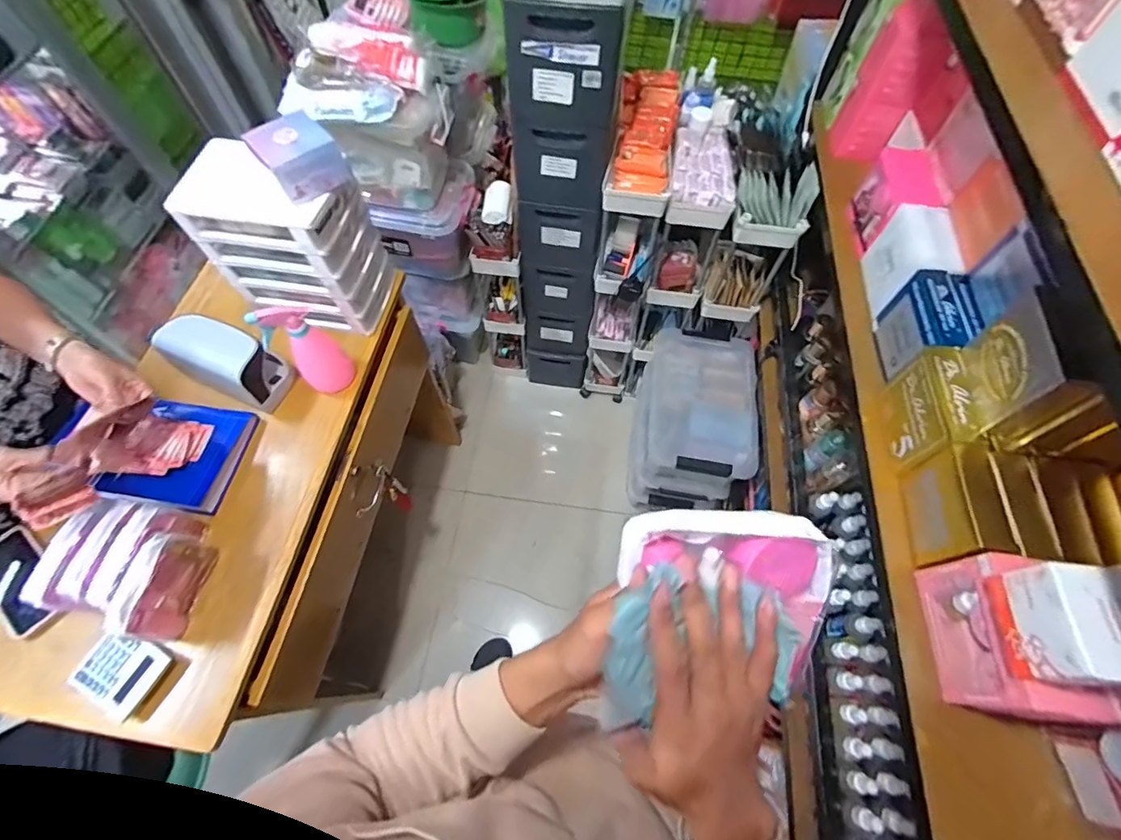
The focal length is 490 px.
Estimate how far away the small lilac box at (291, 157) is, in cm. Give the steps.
Edges: (272, 120), (331, 192)
True span ≈ 13.6 cm
Span in pixels = √((331 - 272)² + (192 - 120)²) = 93 px
Distance from the camera = focal length × true span / span in pixels = 490 × 13.6 / 93 = 71.7 cm
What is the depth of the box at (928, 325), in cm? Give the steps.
Edges: (874, 340), (974, 297)
True span ≈ 15.6 cm
Span in pixels = √((974 - 874)² + (340 - 297)²) = 109 px
Distance from the camera = focal length × true span / span in pixels = 490 × 15.6 / 109 = 70.1 cm
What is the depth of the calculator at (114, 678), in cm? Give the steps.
Edges: (154, 643), (101, 710)
True span ≈ 11.8 cm
Span in pixels = √((154 - 101)² + (710 - 643)²) = 85 px
Distance from the camera = focal length × true span / span in pixels = 490 × 11.8 / 85 = 68.0 cm
